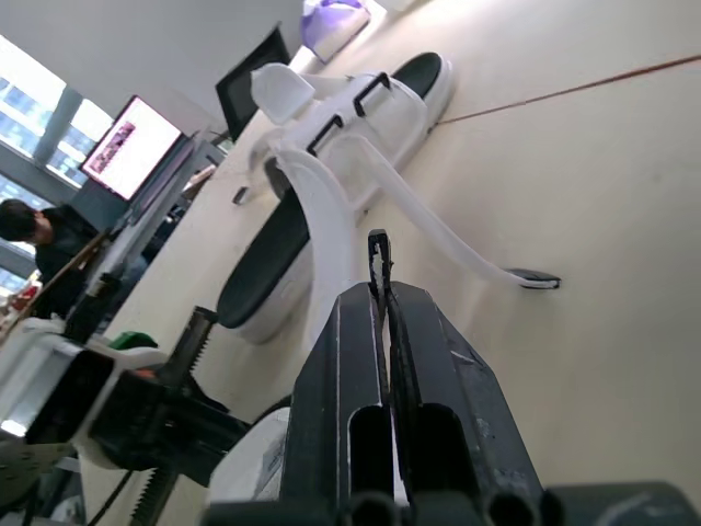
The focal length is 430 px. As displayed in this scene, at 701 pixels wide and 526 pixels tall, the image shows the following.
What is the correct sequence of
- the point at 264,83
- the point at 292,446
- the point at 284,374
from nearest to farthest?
the point at 292,446 → the point at 284,374 → the point at 264,83

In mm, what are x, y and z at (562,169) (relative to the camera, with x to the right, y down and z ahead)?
(102, -47, 206)

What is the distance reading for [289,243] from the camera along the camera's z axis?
0.309 metres

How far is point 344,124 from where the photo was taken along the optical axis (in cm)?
29.1

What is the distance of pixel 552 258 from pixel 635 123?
0.244ft

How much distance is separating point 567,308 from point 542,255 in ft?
0.098

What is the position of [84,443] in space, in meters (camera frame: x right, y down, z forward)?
(-0.130, 0.086, 0.207)

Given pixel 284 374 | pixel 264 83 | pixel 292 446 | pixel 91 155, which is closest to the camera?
pixel 292 446

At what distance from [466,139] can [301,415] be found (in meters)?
0.252

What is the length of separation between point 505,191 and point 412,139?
0.102 meters

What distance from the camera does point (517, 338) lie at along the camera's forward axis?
0.170 m

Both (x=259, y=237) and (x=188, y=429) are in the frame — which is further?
(x=259, y=237)

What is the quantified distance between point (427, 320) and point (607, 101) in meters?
0.197

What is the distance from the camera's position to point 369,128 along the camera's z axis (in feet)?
0.974

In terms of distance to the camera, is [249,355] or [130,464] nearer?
[130,464]

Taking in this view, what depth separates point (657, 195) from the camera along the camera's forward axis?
163 mm

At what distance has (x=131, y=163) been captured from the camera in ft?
4.429

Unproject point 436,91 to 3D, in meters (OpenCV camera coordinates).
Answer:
(0.061, -0.126, 0.309)

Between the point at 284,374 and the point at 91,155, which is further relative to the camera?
the point at 91,155

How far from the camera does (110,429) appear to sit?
209 mm

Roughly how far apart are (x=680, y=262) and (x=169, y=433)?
0.232 meters

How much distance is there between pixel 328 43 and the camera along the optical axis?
614 millimetres

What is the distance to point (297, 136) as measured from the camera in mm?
295
